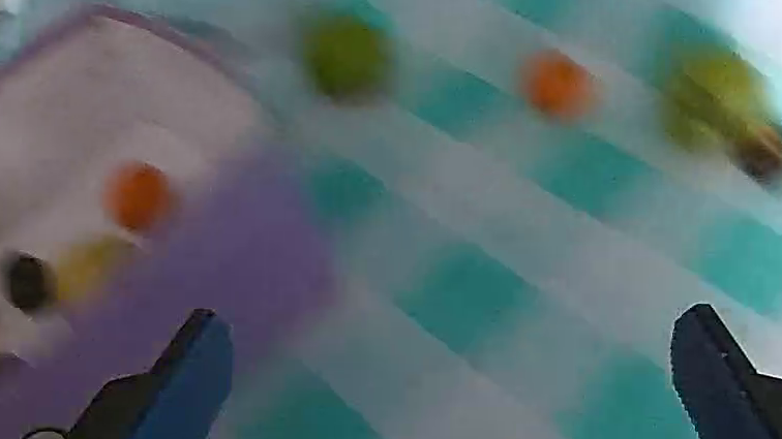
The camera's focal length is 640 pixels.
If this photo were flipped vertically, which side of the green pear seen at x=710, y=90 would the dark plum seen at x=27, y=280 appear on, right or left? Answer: left
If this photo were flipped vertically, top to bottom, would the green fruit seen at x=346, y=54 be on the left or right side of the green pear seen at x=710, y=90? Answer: left
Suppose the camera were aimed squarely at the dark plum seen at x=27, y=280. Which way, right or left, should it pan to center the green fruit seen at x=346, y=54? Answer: right
